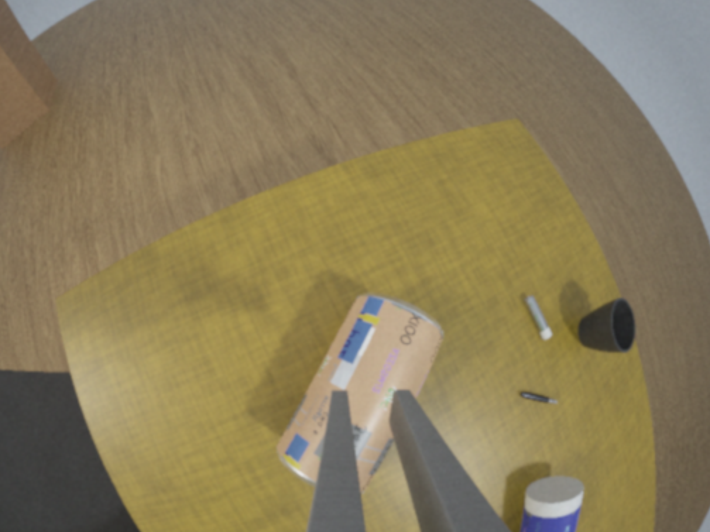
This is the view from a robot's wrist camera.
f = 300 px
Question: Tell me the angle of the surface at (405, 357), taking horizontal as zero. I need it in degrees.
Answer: ~11°

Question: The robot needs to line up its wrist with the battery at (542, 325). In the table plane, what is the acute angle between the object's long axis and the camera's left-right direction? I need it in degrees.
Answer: ~59°

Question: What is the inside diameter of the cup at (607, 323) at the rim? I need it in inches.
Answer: ~2 inches

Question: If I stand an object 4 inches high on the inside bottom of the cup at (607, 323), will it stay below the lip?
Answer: nope

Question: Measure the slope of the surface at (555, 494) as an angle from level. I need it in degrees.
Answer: ~90°

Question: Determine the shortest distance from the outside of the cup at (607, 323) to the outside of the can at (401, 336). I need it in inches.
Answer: ~7 inches

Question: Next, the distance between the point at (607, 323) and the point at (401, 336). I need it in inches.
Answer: ~9 inches

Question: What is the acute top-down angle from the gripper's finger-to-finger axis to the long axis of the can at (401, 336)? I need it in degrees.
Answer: ~64°

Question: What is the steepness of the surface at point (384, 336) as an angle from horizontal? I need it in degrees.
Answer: ~18°

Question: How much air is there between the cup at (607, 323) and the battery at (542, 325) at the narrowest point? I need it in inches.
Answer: ~2 inches

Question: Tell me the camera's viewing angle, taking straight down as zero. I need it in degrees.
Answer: ~20°

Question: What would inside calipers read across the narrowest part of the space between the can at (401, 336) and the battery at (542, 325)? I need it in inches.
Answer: ~5 inches

